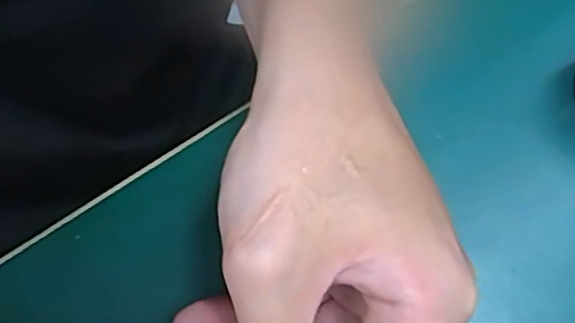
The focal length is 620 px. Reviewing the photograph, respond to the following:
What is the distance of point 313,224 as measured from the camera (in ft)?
0.538

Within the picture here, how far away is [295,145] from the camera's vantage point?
6.74 inches

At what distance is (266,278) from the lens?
0.161 metres

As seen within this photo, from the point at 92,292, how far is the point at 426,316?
13.3 cm

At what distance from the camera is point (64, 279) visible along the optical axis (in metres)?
0.241

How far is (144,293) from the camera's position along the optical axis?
0.781 feet

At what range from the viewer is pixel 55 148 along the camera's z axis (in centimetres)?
25.0

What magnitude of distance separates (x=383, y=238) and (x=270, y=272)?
0.032 metres

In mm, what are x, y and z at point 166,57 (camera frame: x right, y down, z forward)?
(-49, -43, 255)

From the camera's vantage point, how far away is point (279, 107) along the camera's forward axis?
7.04 inches

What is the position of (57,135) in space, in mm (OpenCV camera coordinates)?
(-89, -10, 246)

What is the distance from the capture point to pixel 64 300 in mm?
238

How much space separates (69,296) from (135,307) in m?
0.025

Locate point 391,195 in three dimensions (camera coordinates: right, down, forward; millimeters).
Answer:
(29, 9, 170)

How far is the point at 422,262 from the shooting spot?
16.6 centimetres

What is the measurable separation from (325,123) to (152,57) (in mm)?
105
